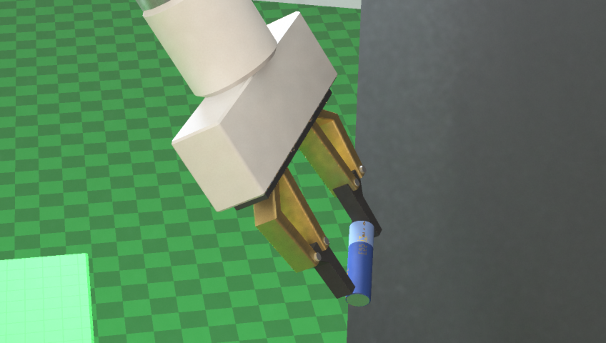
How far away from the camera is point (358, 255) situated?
0.777 m

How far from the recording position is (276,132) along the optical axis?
2.368 ft

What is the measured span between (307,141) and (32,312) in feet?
1.127

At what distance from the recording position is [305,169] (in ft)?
9.047

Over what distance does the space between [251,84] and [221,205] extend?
0.066 meters

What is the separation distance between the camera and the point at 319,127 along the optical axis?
777 mm

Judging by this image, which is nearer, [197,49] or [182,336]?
[197,49]

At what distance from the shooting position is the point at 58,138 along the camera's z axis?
2845 mm

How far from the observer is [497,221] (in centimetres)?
73.1

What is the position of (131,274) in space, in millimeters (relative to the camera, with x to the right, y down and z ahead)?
(-305, 182, 2441)

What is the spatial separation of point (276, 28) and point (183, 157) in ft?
0.391

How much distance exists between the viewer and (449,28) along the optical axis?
0.796m

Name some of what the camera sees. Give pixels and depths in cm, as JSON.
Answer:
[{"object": "battery", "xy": [360, 262], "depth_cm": 77.4}]

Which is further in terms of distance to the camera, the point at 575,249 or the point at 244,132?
the point at 244,132

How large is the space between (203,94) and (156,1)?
0.185 ft

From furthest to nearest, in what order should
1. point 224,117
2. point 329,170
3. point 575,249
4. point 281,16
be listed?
point 281,16
point 329,170
point 224,117
point 575,249

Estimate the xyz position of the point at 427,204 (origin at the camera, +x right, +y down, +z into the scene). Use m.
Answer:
(0.080, 0.021, 0.877)

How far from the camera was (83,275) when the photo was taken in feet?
3.498
